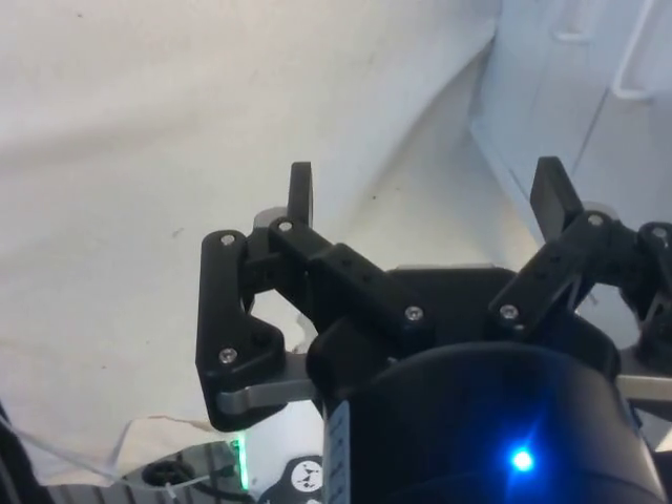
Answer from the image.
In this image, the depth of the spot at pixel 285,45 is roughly 51.3cm.
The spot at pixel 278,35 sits 50.6cm from the camera.
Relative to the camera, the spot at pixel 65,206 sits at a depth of 58.5cm.
